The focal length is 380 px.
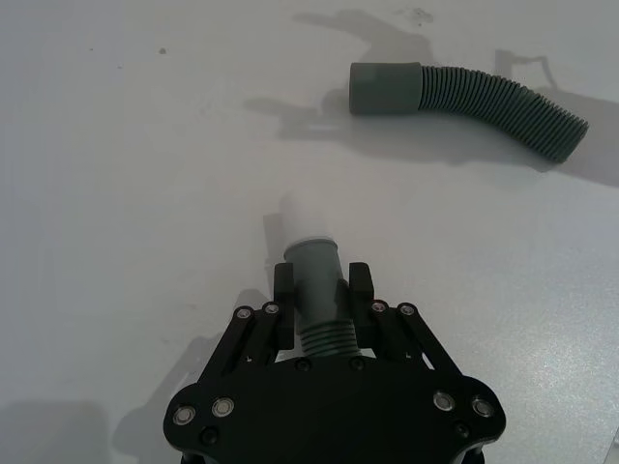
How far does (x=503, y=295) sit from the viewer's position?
0.603 ft

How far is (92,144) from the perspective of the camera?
0.618 feet

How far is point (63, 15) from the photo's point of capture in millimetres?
223

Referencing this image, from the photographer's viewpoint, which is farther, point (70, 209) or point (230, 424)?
point (70, 209)

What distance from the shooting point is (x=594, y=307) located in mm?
188

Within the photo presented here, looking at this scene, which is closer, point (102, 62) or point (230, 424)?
point (230, 424)

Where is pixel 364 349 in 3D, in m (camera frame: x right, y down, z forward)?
(0.022, 0.045, 0.148)

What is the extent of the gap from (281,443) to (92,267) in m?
0.12

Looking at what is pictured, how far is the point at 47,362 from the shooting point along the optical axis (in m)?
0.14

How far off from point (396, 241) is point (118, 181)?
0.14m

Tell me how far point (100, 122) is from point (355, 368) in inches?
6.98

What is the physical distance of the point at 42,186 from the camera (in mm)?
173

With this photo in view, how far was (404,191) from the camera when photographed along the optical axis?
20.3cm

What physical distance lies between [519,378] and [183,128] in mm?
204

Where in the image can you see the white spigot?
(306,221)

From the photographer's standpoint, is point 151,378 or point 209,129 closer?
point 151,378

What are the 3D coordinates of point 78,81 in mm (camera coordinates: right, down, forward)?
(-124, -82, 204)

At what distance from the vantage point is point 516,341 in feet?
0.57
